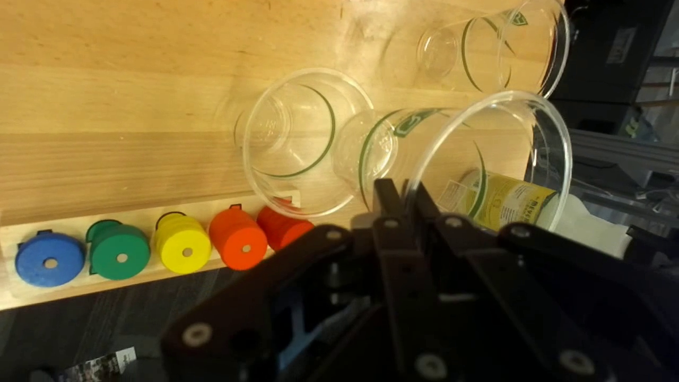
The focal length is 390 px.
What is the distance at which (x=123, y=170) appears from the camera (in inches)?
11.25

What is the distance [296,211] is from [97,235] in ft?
0.507

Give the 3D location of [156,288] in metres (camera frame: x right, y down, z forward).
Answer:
(-0.598, 0.326, 1.245)

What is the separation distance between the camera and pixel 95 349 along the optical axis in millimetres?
1191

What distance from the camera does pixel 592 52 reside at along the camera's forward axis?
5.346ft

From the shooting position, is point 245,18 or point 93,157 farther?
point 245,18

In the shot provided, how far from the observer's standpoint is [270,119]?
1.101 ft

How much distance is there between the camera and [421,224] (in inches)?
5.76

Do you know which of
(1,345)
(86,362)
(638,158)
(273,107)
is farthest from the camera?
(638,158)

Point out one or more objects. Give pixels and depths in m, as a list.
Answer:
- wooden strip (77, 226): 0.271 m
- orange block (239, 241): 0.294 m
- blue block (50, 260): 0.258 m
- green block (120, 252): 0.271 m
- yellow block (183, 246): 0.283 m
- red block (280, 228): 0.310 m

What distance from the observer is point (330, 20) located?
339mm

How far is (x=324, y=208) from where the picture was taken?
0.394 meters

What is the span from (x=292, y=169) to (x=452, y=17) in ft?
0.775

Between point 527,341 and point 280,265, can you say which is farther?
point 280,265

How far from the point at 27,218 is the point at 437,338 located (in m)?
0.299

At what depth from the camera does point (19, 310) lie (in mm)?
1049

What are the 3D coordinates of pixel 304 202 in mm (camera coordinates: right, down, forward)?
(-38, 16, 380)

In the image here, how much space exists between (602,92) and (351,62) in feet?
5.278
